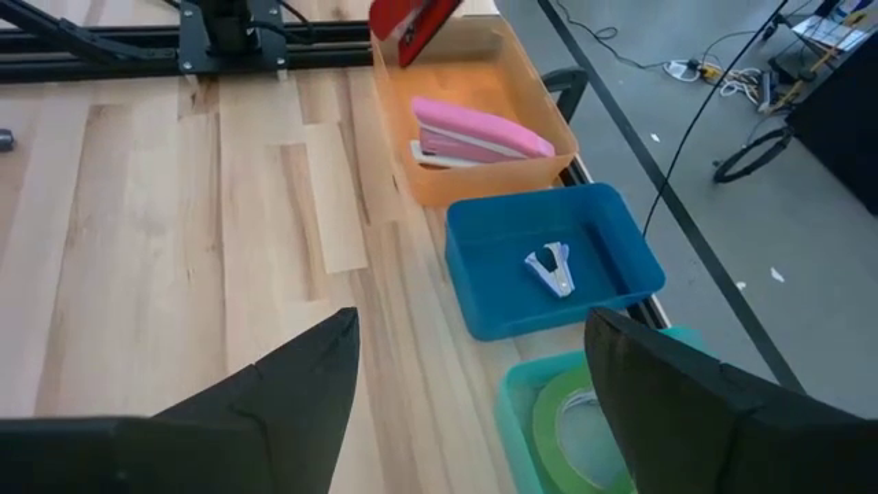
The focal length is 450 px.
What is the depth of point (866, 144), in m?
1.791
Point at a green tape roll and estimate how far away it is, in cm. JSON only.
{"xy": [568, 391], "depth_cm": 38.2}
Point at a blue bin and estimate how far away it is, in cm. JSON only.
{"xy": [501, 227], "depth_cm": 46.7}
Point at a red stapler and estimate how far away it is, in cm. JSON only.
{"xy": [409, 19], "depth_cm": 45.1}
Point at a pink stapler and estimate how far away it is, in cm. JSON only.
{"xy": [471, 137], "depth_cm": 47.9}
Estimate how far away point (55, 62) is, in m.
0.509
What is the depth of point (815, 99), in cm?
190.8
